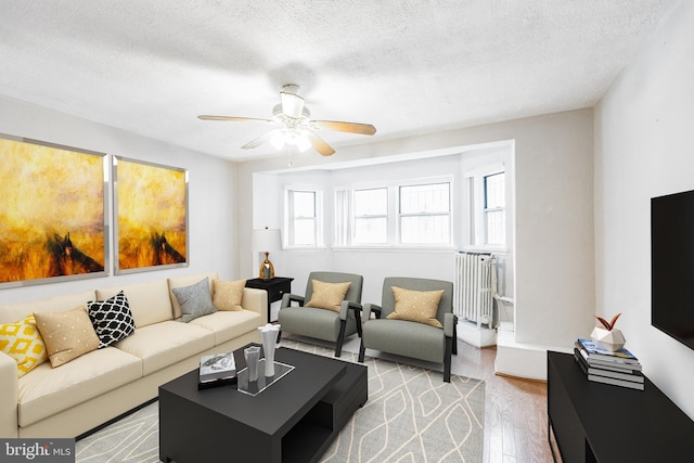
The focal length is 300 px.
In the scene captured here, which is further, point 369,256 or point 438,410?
point 369,256

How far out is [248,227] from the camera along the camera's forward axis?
462 cm

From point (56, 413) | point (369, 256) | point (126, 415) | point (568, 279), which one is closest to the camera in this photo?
point (56, 413)

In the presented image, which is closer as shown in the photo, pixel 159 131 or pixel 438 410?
pixel 438 410

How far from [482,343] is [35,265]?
4.56m

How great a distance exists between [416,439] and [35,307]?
3.01 metres

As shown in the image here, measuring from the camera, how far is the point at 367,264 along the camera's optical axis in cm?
501

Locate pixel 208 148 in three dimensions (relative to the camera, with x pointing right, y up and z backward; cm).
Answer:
(-181, 110, -393)

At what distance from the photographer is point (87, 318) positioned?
7.82 feet

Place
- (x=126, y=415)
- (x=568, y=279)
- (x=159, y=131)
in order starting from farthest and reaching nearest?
(x=159, y=131), (x=568, y=279), (x=126, y=415)

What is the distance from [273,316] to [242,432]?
3068 mm

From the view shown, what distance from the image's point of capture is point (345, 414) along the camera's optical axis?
2.12 meters

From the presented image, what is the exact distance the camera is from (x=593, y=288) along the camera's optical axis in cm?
268

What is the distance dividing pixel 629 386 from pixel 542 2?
199 centimetres

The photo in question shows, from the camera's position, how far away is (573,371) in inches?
68.7

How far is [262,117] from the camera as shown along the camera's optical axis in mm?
2941

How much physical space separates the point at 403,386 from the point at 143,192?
345 centimetres

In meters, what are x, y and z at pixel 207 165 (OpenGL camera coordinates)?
(-1.97, 0.94, -4.24)

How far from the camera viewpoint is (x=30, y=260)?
256 centimetres

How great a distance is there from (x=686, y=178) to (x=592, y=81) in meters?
1.25

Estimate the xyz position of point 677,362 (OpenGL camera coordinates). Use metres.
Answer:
(1.59, -0.63, -1.45)

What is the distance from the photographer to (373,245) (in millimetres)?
5004

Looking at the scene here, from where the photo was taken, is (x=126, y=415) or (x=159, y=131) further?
(x=159, y=131)
